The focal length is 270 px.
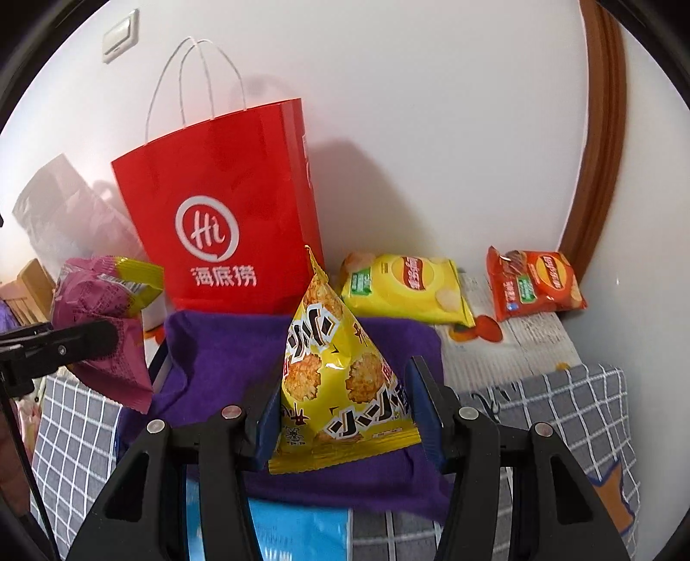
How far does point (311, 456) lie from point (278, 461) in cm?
1.4

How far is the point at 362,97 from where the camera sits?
0.278 m

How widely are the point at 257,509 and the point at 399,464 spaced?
5.11 inches

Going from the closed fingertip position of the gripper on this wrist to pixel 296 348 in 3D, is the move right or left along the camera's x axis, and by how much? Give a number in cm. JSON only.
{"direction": "left", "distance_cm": 2.0}

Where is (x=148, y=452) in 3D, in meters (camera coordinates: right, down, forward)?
(-0.057, 0.045, 0.049)

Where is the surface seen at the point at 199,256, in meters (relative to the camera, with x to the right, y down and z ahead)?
(-0.181, -0.045, 0.281)

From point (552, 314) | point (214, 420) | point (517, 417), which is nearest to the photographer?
point (214, 420)

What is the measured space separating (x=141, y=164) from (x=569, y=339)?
0.613 metres

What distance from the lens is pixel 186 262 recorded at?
287mm

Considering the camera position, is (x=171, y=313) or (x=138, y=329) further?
(x=171, y=313)

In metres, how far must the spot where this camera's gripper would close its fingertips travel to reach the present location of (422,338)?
0.182

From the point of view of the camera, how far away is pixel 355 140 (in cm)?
31.9

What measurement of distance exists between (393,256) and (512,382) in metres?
0.239

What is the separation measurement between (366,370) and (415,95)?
352 mm

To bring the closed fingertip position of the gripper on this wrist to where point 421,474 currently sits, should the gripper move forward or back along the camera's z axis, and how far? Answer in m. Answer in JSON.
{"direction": "forward", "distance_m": 0.049}

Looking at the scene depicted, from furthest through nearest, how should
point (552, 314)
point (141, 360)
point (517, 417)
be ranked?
point (552, 314) > point (517, 417) > point (141, 360)

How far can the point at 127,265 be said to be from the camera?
0.397ft

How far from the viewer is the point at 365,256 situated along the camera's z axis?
1.247 feet

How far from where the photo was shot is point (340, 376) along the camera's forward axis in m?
0.083

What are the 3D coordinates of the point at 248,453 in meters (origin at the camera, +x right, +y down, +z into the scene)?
(-0.029, 0.046, 0.063)

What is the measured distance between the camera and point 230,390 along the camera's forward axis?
0.900 feet

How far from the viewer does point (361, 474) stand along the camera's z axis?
204mm

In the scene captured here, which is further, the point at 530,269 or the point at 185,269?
the point at 530,269

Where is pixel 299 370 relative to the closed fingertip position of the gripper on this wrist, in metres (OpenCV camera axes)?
(-0.018, -0.010, -0.042)

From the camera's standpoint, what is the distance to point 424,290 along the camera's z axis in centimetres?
34.1

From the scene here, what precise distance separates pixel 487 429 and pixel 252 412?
0.241 feet

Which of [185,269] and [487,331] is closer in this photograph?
[185,269]
